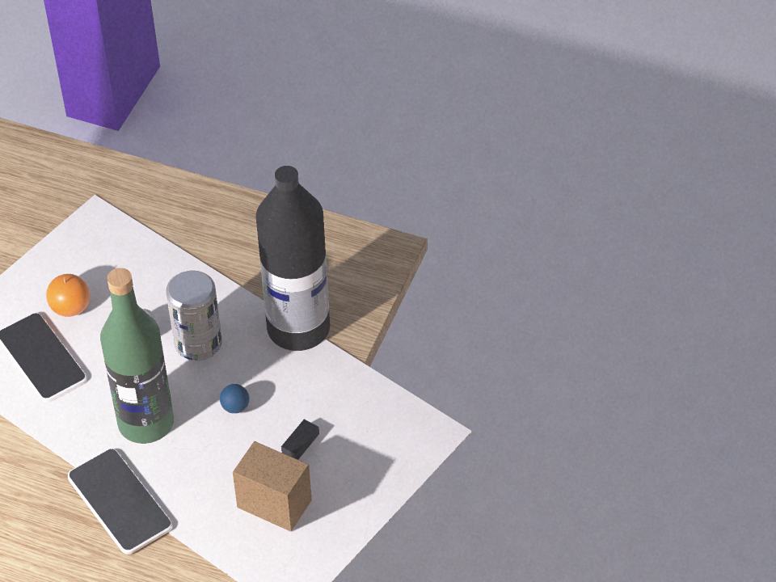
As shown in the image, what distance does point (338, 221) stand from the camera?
2963 millimetres

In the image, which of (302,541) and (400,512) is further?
(400,512)

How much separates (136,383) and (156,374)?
0.094ft

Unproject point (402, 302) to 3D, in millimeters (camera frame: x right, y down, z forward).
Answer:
(28, 22, 3834)

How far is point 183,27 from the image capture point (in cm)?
431.6

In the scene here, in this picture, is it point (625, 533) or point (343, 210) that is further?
point (343, 210)

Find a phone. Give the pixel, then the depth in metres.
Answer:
[42,357], 2.800 metres

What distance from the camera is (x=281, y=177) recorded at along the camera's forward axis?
2594mm

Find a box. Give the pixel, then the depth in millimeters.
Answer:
(272,486), 2571 millimeters

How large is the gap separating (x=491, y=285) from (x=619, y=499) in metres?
0.525

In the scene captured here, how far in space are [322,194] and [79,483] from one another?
1439 mm

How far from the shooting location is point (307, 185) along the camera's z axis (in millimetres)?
4025

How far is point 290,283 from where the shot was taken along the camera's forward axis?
269.7 cm

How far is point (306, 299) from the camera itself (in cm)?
273.0

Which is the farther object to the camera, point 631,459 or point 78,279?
point 631,459

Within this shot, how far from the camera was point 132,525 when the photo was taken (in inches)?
103.39

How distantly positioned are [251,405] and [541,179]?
1.413 metres

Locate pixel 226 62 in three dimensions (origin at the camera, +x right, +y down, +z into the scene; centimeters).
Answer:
(-33.5, -47.4, 424.6)

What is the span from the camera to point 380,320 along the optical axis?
284.6cm
